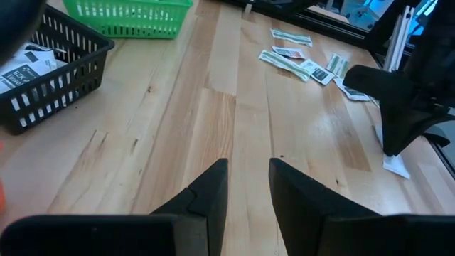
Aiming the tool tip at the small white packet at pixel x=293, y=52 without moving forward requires 10.8 centimeters to the right and 4.5 centimeters up.
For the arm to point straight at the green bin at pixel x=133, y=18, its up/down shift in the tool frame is 8.9 centimeters up.
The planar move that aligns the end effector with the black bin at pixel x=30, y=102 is 16.0 centimeters to the left and 1.6 centimeters up.
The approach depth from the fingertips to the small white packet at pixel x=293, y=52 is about 35.4 centimeters.
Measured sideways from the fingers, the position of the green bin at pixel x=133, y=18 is 13.3 centimeters to the left.
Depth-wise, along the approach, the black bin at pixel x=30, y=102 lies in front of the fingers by 7.2 centimeters.
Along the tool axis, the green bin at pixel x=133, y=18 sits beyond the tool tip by 22.6 centimeters.
